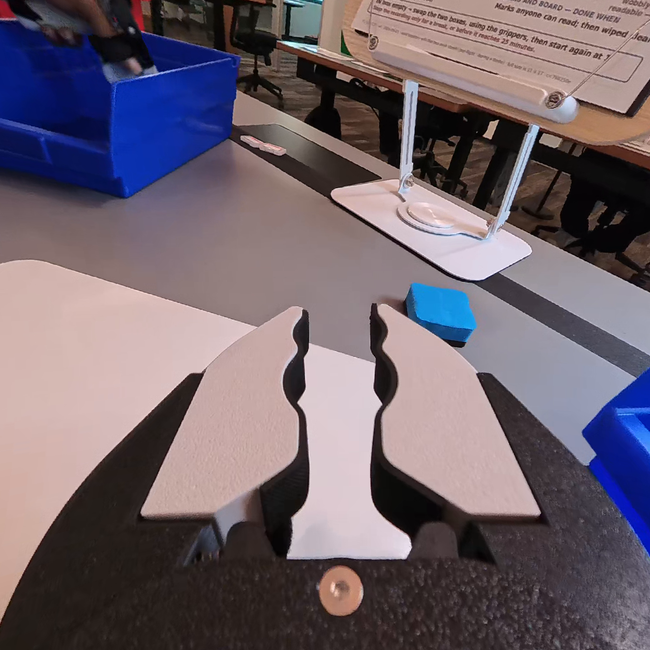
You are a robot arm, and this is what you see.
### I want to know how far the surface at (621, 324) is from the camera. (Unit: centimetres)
35.2 cm or so.

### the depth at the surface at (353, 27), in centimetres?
I'd say 39.1 cm.

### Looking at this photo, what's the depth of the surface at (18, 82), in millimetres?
The surface at (18, 82) sits about 447 mm away.

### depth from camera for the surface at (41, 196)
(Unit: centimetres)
About 35.8 cm from the camera.

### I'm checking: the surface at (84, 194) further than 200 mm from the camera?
Yes

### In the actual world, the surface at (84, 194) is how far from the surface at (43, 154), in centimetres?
~4.2 cm

